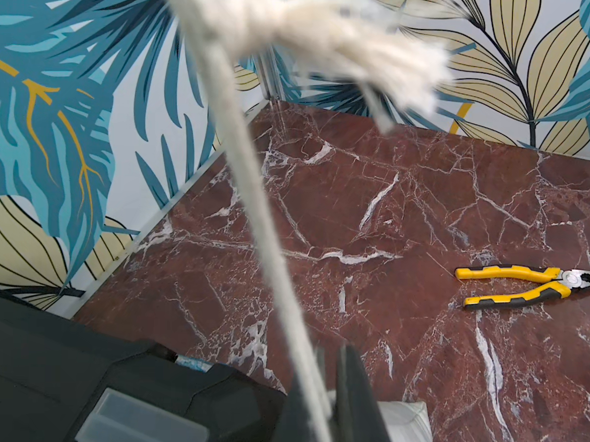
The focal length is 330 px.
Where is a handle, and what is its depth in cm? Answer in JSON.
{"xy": [554, 289], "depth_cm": 39.9}
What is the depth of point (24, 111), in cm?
40.6
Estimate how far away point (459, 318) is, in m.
0.406
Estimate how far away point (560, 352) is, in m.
0.369
